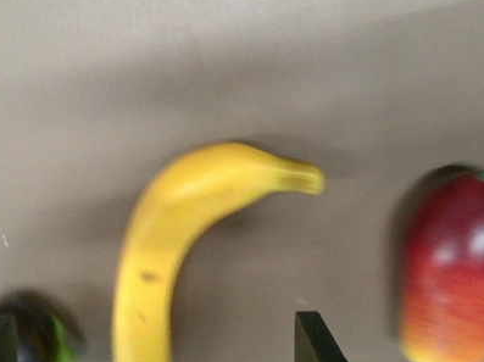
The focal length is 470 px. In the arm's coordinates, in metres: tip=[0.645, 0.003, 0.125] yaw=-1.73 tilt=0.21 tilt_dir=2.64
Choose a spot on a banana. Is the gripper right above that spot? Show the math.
Banana: at (173, 256)
Going straight down, the gripper lands at: (180, 213)
Error right in the picture ≈ -0.004 m
Error up in the picture ≈ -0.027 m
Picture right, in the arm's axes = (cos(yaw), sin(yaw)) = (cos(-1.73), sin(-1.73)) = (-0.159, -0.987)
Picture up, in the arm's axes = (-sin(yaw), cos(yaw)) = (0.987, -0.159)
Move = error right × picture right + error up × picture up = -0.004 × (-0.159, -0.987) + (-0.027) × (0.987, -0.159) = (-0.026, 0.008) m
Goal = tip + move = (0.645, 0.003) + (-0.026, 0.008) = (0.619, 0.011) m
Length of the move = √((-0.026)² + 0.008²) = 0.027 m
Lined up (within 0.02 m)? 0.027 ≥ 0.02, so no
